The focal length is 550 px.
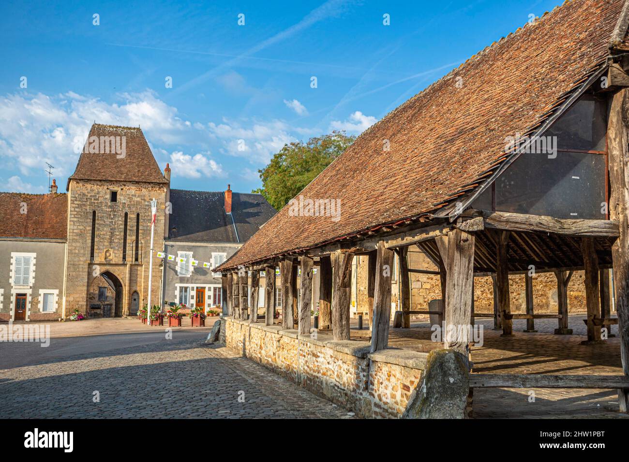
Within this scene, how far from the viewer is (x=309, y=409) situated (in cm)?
803

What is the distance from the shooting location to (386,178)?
9.34m

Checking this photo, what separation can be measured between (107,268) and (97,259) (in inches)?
29.4

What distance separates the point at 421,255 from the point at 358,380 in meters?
17.8

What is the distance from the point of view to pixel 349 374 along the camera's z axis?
7844mm

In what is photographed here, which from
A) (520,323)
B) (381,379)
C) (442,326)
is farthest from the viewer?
(520,323)

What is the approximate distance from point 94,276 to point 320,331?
2440 cm

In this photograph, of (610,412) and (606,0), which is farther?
(606,0)

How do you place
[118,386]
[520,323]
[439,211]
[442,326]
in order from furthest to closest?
[520,323]
[442,326]
[118,386]
[439,211]

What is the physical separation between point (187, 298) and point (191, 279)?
49.9 inches

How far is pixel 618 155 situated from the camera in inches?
250

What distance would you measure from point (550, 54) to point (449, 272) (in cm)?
386

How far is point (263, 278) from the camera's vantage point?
108 feet

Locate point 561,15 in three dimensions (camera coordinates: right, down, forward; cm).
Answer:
(390, -340, 870)

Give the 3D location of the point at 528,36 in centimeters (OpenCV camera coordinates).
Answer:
(359, -326, 927)

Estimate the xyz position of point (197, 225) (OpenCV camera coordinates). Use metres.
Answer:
(-7.52, -0.36, 35.50)

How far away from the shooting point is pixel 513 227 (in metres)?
6.00

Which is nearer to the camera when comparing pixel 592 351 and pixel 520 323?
pixel 592 351

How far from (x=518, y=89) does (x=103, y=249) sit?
30295mm

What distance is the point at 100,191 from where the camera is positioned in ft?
110

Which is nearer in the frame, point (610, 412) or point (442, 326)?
point (610, 412)

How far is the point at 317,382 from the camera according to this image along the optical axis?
9.16 meters
